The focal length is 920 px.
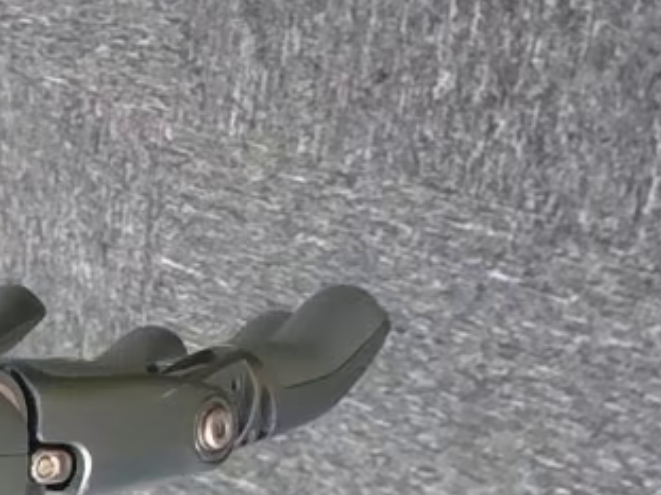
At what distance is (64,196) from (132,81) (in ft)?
0.378

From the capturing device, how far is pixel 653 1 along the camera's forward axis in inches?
18.63

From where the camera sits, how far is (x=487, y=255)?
53.9cm

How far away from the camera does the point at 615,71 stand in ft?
1.600

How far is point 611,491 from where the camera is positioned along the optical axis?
0.536 m

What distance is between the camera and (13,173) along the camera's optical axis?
2.307 feet

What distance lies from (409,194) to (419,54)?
0.262ft

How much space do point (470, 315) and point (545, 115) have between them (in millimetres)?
120

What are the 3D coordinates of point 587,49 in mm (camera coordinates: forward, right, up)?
(491, 124, 99)

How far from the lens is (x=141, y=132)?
633 millimetres

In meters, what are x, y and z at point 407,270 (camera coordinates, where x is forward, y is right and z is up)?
(0.564, 0.042, -0.014)

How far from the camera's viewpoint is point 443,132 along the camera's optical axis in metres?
0.534

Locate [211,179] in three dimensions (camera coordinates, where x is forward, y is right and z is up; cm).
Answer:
(61.5, -8.1, 4.6)

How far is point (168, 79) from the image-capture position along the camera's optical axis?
2.012 ft

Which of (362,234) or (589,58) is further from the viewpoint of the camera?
(362,234)

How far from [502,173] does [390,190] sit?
66 millimetres

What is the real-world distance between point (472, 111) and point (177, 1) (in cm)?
20.9

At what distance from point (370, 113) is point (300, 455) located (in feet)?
0.771

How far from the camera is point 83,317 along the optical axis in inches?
27.53
